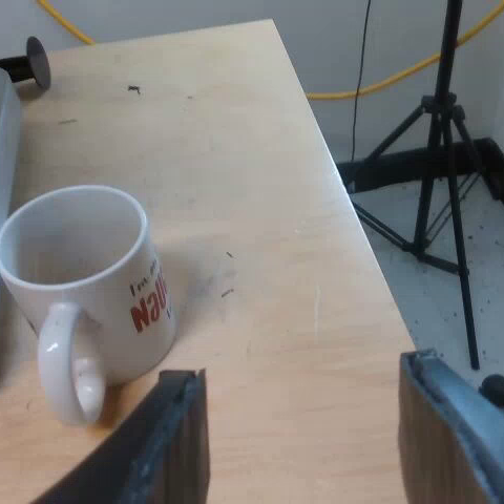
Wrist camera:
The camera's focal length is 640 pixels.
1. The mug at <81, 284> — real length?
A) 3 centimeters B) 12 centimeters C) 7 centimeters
B)
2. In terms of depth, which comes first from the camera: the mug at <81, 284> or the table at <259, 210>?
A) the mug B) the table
A)
